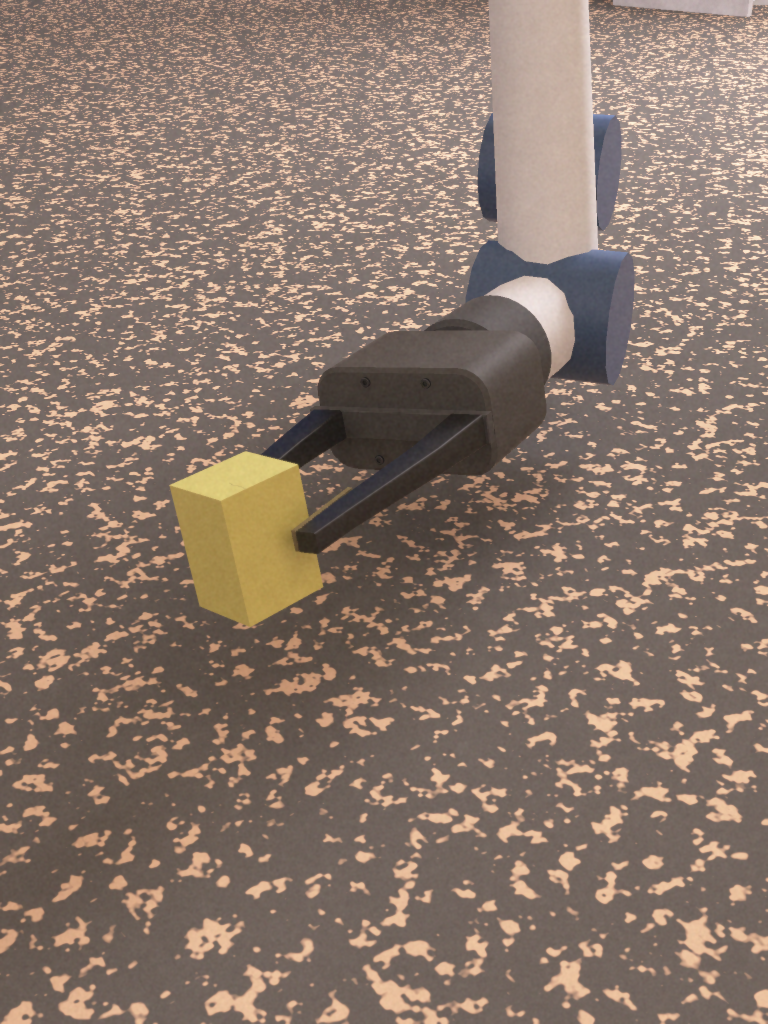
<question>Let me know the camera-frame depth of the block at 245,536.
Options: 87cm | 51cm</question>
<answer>51cm</answer>
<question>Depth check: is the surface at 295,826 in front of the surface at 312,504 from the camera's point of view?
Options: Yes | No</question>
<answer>Yes</answer>
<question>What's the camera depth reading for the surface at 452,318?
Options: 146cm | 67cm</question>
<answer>67cm</answer>
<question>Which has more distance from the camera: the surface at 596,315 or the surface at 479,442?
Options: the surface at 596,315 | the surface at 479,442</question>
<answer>the surface at 596,315</answer>
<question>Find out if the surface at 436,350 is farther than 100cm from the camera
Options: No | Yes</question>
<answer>No</answer>
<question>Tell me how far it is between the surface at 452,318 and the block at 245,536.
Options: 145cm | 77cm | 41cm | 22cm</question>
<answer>22cm</answer>
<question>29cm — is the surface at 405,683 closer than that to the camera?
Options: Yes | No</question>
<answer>No</answer>
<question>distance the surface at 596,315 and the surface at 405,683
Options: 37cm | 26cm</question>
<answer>26cm</answer>
